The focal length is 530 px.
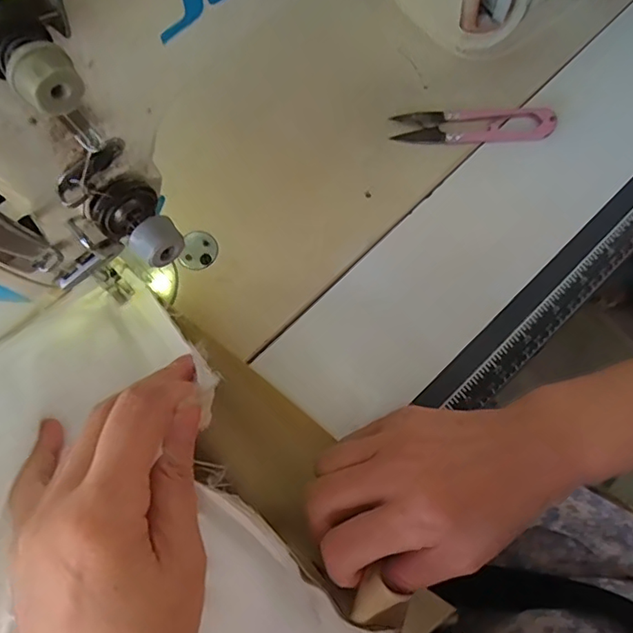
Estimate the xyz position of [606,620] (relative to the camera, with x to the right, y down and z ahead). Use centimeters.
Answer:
(19.5, 20.5, 34.2)

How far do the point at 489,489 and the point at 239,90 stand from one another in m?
0.291

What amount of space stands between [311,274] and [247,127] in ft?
0.366

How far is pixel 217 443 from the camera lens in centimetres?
29.3

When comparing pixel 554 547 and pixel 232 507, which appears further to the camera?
pixel 554 547

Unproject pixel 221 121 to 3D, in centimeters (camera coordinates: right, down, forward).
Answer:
(-6.2, -12.8, 35.4)

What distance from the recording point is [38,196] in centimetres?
18.1

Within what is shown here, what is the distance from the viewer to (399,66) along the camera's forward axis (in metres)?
0.354

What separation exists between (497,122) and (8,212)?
278mm

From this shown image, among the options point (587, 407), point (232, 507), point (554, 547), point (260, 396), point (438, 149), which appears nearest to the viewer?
point (232, 507)

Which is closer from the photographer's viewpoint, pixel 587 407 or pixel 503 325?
pixel 587 407

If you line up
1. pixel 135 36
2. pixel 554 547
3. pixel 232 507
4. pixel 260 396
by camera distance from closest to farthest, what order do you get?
pixel 135 36 < pixel 232 507 < pixel 260 396 < pixel 554 547

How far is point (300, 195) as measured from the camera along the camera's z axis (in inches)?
13.19

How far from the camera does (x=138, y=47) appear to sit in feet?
0.533

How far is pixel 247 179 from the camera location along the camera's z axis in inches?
13.38

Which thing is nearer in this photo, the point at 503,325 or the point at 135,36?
the point at 135,36

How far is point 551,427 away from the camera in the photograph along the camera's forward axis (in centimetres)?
24.9

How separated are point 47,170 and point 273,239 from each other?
0.163 m

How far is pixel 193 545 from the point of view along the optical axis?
195 mm

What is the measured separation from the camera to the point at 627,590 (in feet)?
1.225

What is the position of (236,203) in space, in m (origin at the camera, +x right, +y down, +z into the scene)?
(-0.050, -0.071, 0.337)

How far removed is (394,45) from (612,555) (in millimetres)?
403

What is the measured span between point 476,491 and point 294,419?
11.0 centimetres
